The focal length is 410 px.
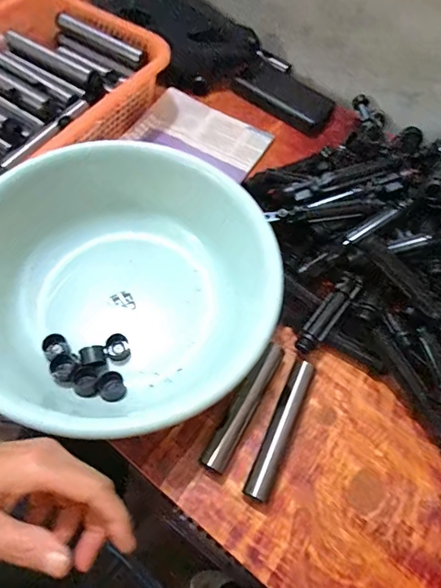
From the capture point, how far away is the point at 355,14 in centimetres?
56.3

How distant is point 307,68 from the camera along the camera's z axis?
2.122 feet

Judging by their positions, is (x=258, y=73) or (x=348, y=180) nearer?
(x=348, y=180)

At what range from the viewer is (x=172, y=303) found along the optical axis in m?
0.468

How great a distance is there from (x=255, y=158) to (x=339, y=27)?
0.724 ft

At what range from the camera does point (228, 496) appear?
1.244ft

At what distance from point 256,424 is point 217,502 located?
8.0cm

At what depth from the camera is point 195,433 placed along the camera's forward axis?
0.403 metres

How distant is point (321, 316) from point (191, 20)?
0.493 m

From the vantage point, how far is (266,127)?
624 mm

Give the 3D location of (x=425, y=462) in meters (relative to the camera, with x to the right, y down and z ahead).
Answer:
(0.206, 0.169, 0.409)

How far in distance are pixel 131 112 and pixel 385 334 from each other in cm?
43.5

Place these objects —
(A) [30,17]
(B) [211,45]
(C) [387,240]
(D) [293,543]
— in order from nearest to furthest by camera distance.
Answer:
(D) [293,543] → (C) [387,240] → (A) [30,17] → (B) [211,45]

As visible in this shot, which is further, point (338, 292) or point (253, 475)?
point (338, 292)

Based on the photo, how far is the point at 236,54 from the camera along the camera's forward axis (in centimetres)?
63.0

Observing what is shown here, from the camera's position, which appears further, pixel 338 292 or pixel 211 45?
pixel 211 45

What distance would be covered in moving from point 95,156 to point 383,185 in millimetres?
322

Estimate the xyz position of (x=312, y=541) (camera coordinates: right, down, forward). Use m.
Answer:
(0.082, 0.222, 0.365)

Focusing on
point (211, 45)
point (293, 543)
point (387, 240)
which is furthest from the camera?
point (211, 45)

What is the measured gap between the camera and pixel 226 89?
640mm

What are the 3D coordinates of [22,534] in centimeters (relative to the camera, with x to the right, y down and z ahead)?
(-10.7, 13.0, 21.9)

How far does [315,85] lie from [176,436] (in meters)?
0.573

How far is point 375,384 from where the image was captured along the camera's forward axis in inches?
17.34
